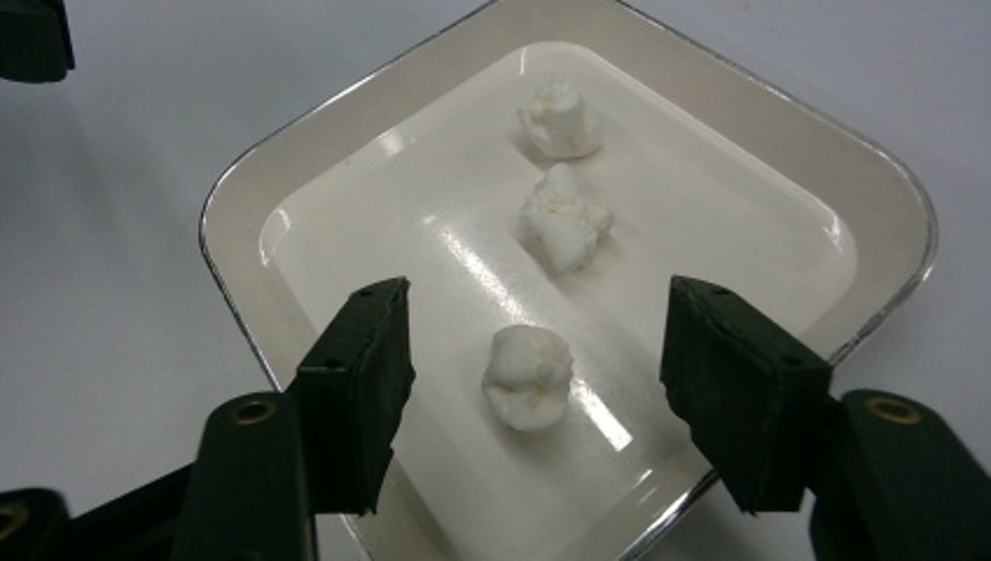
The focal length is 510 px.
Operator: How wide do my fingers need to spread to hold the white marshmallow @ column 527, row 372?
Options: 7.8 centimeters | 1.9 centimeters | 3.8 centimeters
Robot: 1.9 centimeters
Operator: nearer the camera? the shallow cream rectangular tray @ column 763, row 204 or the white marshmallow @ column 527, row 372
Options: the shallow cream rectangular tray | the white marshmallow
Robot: the white marshmallow
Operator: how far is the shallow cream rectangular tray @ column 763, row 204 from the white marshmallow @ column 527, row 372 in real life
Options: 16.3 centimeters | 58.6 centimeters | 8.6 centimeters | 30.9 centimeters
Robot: 8.6 centimeters
